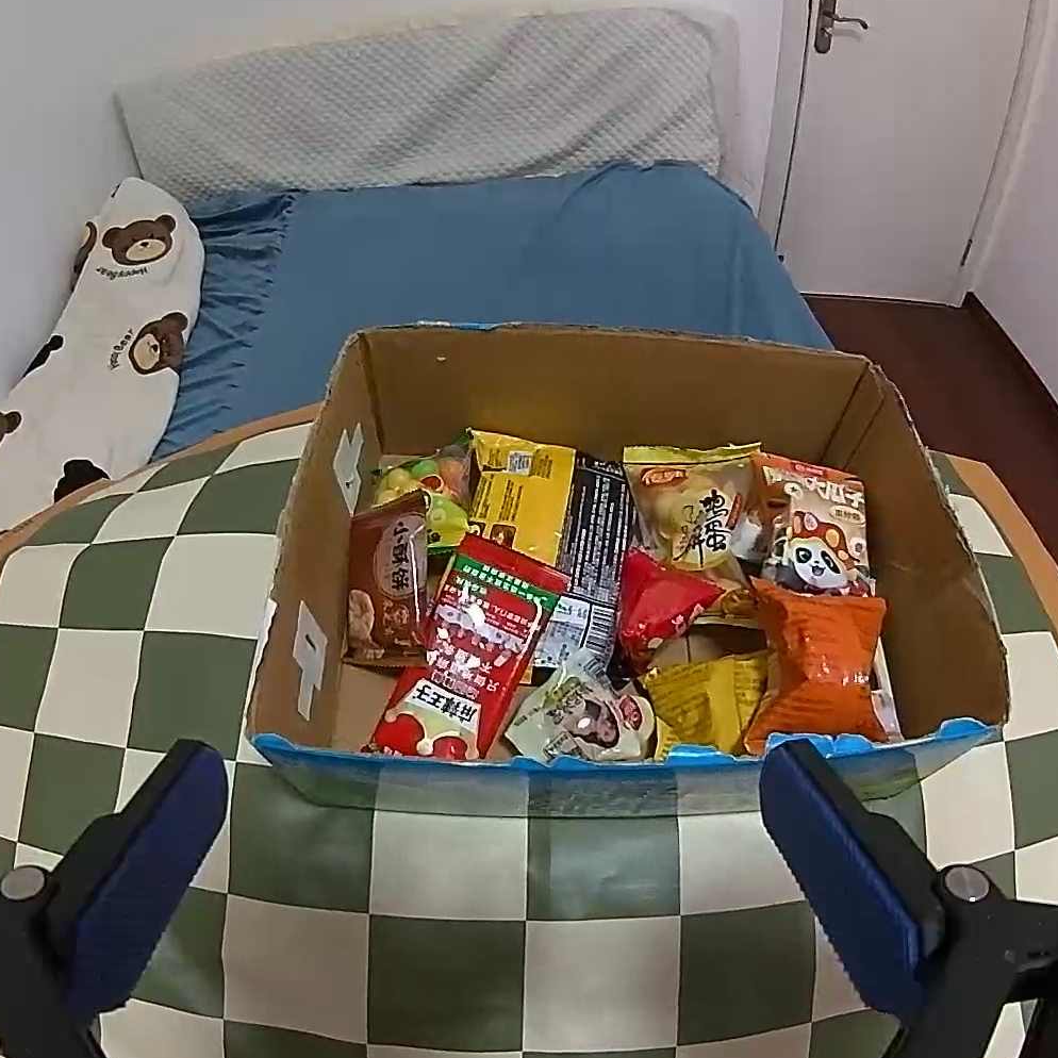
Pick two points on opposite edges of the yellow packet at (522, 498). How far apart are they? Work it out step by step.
True size ≈ 5.2 cm
Edge pixels: (473, 489), (566, 507)
Size in pixels = √((566 - 473)² + (507 - 489)²) = 95 px
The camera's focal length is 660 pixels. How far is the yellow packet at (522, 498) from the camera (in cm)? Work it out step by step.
Distance = focal length × true size / size in pixels = 660 × 5.2 / 95 = 36.1 cm
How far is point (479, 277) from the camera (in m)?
1.119
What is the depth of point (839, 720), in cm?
26.3
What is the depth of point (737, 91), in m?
1.244
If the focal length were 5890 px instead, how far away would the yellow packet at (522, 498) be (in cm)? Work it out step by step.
Distance = focal length × true size / size in pixels = 5890 × 5.2 / 95 = 322.4 cm
